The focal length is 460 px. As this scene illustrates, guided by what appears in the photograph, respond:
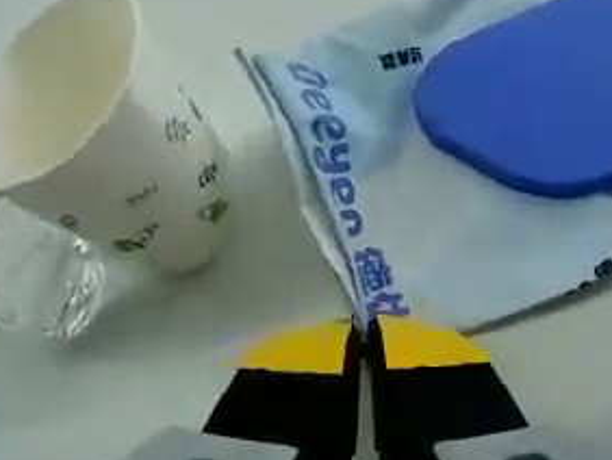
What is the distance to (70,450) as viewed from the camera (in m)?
0.151

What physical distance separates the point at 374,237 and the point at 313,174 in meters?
0.028

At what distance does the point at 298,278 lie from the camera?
0.146m

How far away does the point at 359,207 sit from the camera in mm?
140

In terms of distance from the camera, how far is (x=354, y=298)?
5.27 inches

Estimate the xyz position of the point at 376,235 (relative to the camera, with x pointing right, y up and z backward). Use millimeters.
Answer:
(21, -2, -136)

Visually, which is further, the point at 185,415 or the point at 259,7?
the point at 259,7

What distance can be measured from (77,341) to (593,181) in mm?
193

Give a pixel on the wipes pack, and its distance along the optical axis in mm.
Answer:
(558, 113), 121 mm

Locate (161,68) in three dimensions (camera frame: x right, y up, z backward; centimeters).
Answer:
(-3.8, 4.0, -10.9)

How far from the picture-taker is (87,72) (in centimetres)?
10.9

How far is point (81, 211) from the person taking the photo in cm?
10.4

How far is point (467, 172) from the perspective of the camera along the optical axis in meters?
0.131

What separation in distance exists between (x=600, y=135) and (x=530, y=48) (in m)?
0.041

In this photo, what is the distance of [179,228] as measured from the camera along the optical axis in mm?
131

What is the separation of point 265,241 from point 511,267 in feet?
0.260

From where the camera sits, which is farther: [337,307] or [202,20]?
[202,20]

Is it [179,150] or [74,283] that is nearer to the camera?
[179,150]
